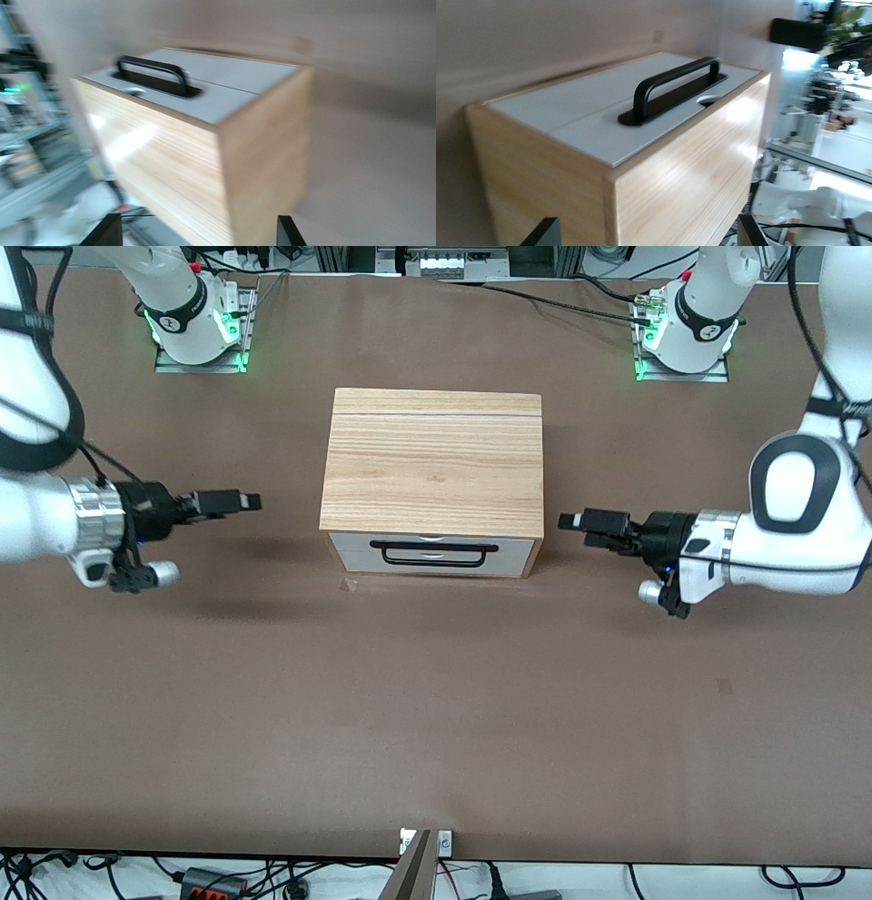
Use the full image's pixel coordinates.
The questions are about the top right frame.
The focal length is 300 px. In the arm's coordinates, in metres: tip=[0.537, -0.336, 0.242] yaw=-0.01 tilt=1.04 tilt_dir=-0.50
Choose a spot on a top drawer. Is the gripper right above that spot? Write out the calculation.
Top drawer: at (676, 111)
Going straight down, the gripper lands at: (441, 106)
Gap right in the picture: about 0.143 m
Gap up in the picture: about -0.022 m
Picture right, in the arm's axes = (cos(yaw), sin(yaw)) = (cos(-0.01), sin(-0.01)) = (1.000, -0.010)
Picture up, in the arm's axes = (-sin(yaw), cos(yaw)) = (0.010, 1.000)
Move = gap right * picture right + gap up * picture up = 0.143 * (1.000, -0.010) + (-0.022) * (0.010, 1.000) = (0.143, -0.023) m
Goal = tip + move = (0.537, -0.336) + (0.143, -0.023) = (0.680, -0.359) m
Length of the move = sqrt(0.143^2 + (-0.023)^2) = 0.145 m
Lined up (within 0.02 m)? 0.145 >= 0.02, so no
